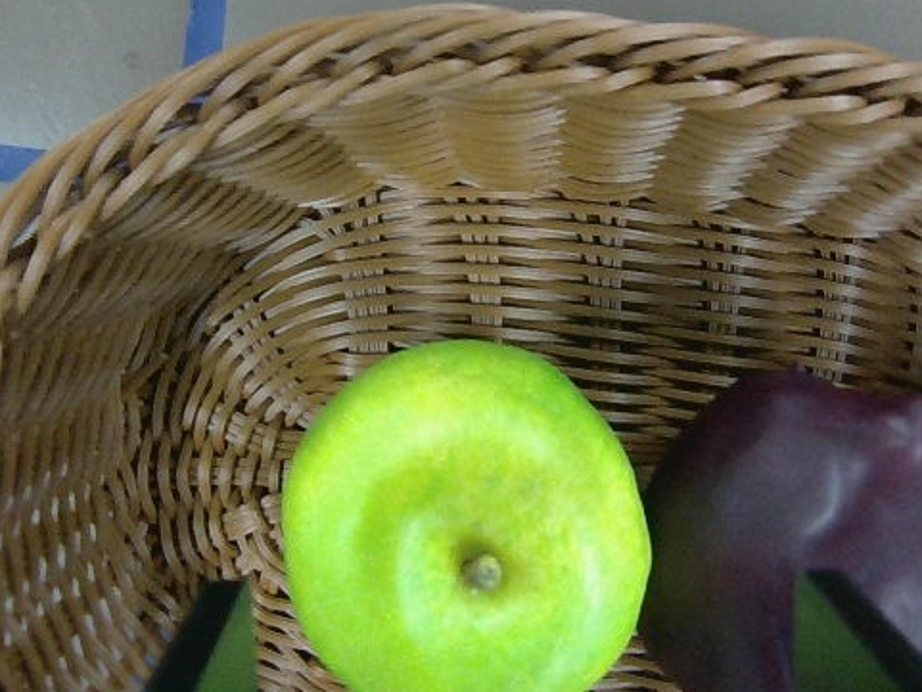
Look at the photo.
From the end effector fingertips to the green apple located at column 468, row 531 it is 1.7 centimeters.
